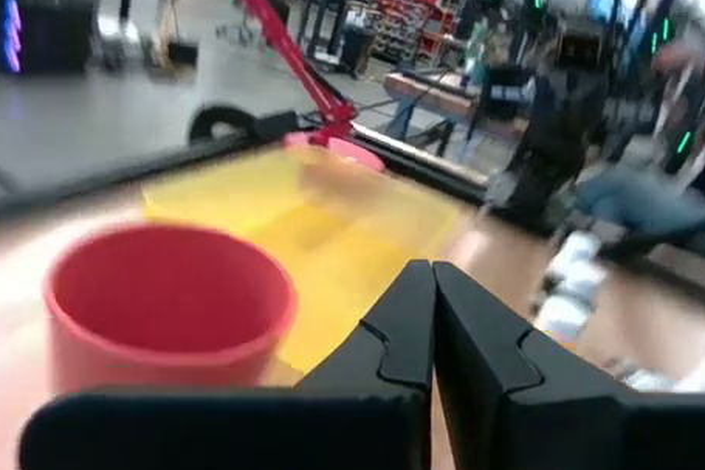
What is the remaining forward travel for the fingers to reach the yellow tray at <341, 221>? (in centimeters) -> 40.8 cm.
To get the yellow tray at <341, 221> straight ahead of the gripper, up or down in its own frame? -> Down.
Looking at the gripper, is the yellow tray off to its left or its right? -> Left.
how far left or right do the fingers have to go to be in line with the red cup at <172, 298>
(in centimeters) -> Left by 10.6 cm.
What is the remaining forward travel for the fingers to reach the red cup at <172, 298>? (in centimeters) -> 10.4 cm.
